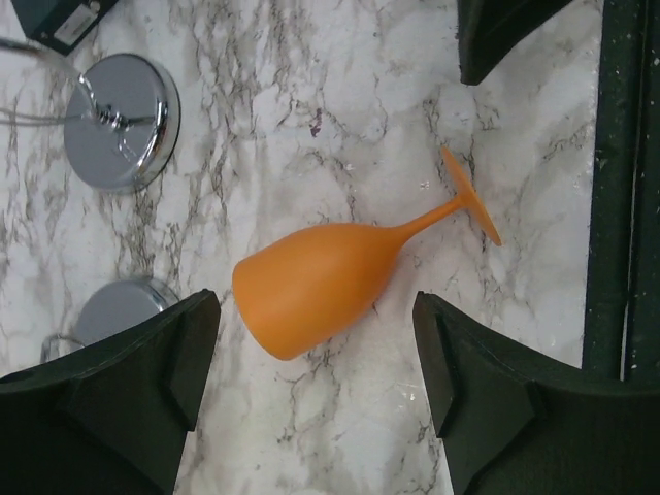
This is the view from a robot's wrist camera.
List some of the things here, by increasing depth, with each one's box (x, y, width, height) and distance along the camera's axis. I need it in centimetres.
round metal stand: [71, 279, 107, 66], 39.6 cm
round metal stand: [64, 54, 116, 139], 40.0 cm

